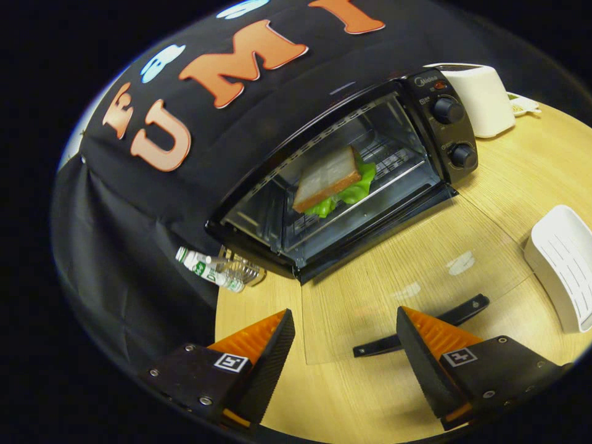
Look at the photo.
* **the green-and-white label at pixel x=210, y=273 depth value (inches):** 16
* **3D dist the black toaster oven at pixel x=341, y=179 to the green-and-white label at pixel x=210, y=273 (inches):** 14
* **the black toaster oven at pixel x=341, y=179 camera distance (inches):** 9
